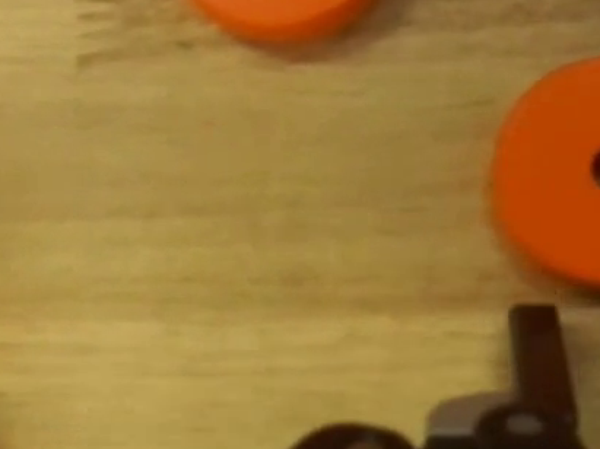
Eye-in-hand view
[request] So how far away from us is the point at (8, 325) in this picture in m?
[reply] Roughly 0.186 meters.
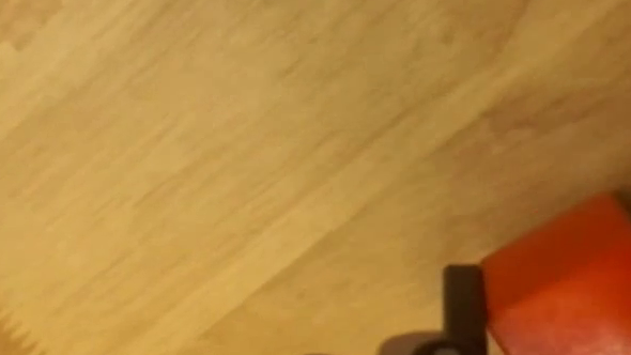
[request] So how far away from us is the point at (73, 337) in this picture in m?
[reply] Roughly 0.213 meters.
